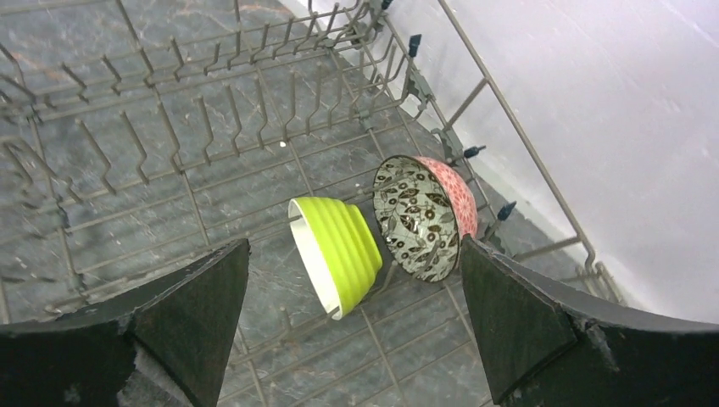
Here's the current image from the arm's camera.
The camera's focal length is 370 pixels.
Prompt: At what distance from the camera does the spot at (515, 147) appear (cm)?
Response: About 43.9 cm

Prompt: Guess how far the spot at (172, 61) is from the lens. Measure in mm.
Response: About 432 mm

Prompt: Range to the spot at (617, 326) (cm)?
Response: About 6.0 cm

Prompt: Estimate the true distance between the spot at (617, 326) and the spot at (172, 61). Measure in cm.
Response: About 49.4 cm

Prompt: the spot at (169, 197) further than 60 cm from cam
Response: No

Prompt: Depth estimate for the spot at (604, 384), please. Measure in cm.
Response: About 6.3 cm

